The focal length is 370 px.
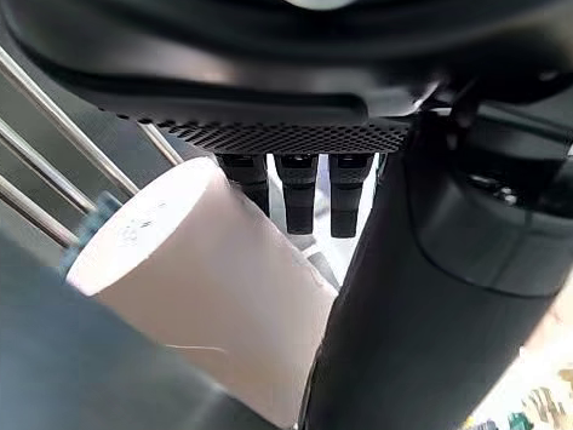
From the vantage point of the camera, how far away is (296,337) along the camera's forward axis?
0.414 feet

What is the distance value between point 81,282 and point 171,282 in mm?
28

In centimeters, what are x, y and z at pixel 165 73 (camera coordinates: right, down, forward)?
(-1.8, -2.1, 5.8)

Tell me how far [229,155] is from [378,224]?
7.0cm

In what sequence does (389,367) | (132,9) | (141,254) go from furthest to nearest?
(141,254), (389,367), (132,9)

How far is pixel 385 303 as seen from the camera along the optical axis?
6.9 cm

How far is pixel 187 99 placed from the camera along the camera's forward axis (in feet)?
0.205

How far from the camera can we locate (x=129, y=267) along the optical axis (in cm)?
10.8

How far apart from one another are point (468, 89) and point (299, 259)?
0.330 feet

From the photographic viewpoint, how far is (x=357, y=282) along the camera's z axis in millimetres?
74

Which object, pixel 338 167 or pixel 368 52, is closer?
pixel 368 52

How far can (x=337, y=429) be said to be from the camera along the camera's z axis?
86mm

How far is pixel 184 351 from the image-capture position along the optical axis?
0.374ft

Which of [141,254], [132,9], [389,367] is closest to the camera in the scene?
[132,9]

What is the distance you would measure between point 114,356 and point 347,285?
0.045 m

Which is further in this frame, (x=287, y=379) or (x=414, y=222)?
(x=287, y=379)

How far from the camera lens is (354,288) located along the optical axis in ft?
0.246

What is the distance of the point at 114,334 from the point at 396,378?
2.17 inches

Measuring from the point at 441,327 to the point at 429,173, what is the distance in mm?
29

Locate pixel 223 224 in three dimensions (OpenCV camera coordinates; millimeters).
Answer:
(-20, 3, 120)

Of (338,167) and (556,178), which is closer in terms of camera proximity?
(556,178)

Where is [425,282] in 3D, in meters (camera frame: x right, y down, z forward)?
(0.025, 0.012, 0.063)

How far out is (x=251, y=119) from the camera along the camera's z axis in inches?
2.59
